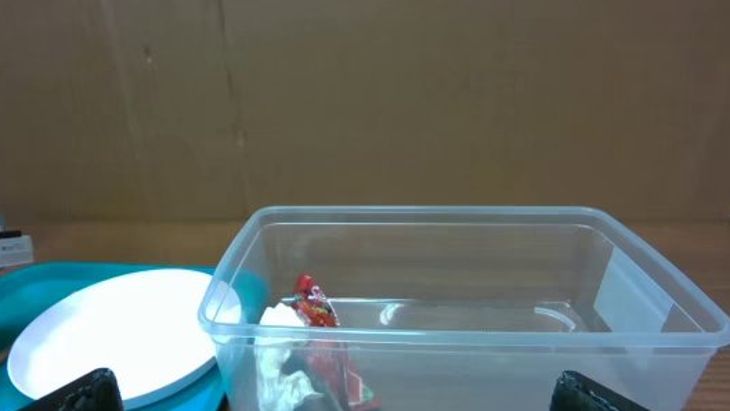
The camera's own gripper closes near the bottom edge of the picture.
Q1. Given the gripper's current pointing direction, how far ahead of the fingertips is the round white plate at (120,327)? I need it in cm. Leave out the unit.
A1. 26.3

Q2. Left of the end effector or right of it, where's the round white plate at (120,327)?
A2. left

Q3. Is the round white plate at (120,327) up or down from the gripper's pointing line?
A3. down

